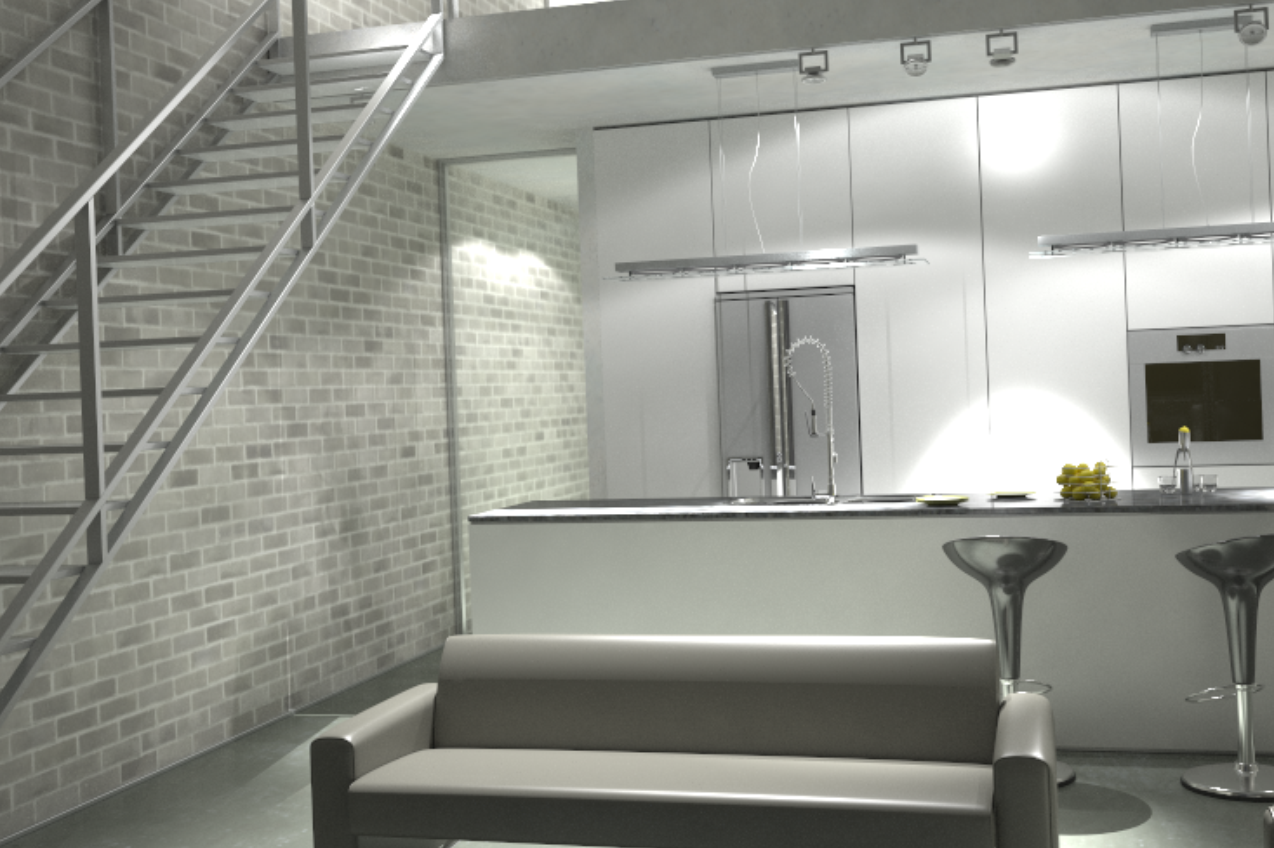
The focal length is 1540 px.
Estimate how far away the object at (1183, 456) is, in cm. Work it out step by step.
Endpoints: (1182, 426), (1187, 495)
Physical span ~ 29.9 cm
Span in the image = sqrt((1187 - 1182)**2 + (495 - 426)**2) = 69 px
Distance from the camera = focal length * physical span / span in the image = 1540 * 29.9 / 69 = 667.3 cm
